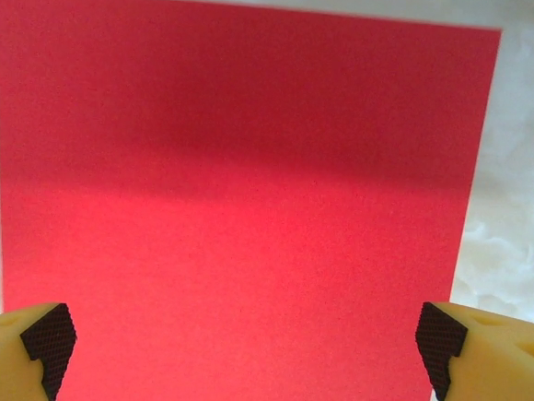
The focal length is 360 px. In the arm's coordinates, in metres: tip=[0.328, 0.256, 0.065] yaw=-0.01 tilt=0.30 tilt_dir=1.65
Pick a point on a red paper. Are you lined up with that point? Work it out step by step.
Red paper: pixel (237, 182)
Where the gripper would land: (248, 249)
Offset right in the image ≈ -0.005 m
Offset up in the image ≈ 0.028 m
Image right, in the arm's axes = (cos(yaw), sin(yaw)) = (cos(-0.01), sin(-0.01)) = (1.000, -0.010)
Image up, in the arm's axes = (-sin(yaw), cos(yaw)) = (0.010, 1.000)
Move = offset right · image right + offset up · image up = -0.005 · (1.000, -0.010) + 0.028 · (0.010, 1.000) = (-0.005, 0.028) m
Target = tip + move = (0.328, 0.256) + (-0.005, 0.028) = (0.323, 0.284) m
Distance to move = √((-0.005)² + 0.028²) = 0.028 m
Lined up (within 0.02 m)? 0.028 ≥ 0.02, so no
